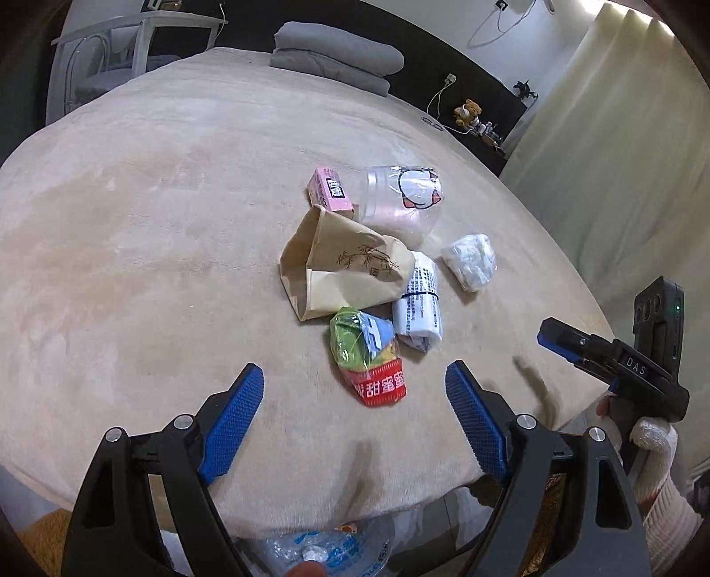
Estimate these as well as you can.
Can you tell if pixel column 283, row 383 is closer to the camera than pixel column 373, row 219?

yes

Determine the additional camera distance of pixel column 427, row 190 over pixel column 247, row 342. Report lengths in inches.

2.8 in

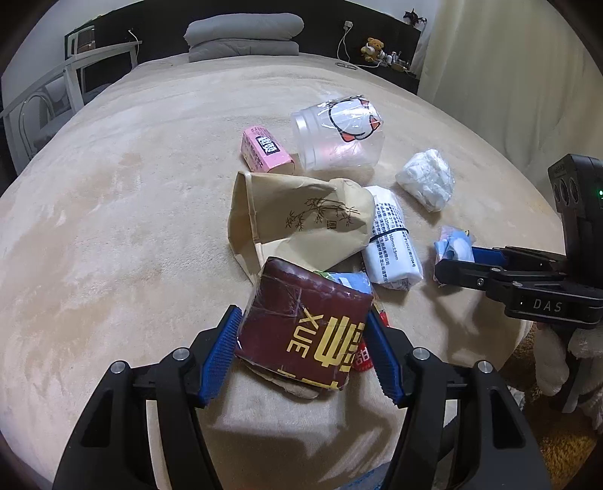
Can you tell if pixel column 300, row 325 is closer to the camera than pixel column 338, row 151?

yes

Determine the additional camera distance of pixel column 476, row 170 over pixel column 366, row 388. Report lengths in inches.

9.4 in

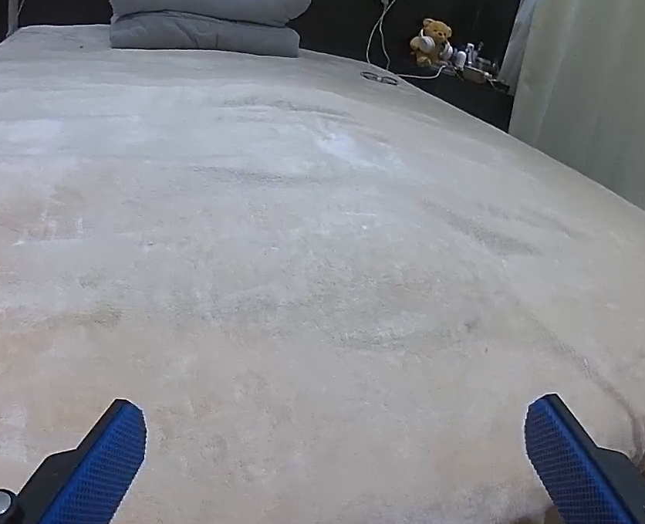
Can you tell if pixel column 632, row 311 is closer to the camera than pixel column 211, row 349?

no

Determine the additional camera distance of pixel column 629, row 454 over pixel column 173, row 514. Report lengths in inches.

4.2 in

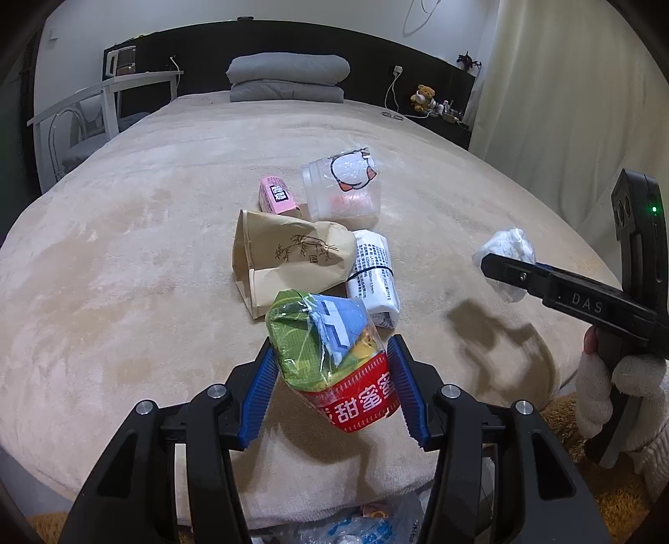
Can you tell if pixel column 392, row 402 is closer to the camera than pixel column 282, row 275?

yes

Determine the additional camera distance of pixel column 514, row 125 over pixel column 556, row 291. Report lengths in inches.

43.8 in

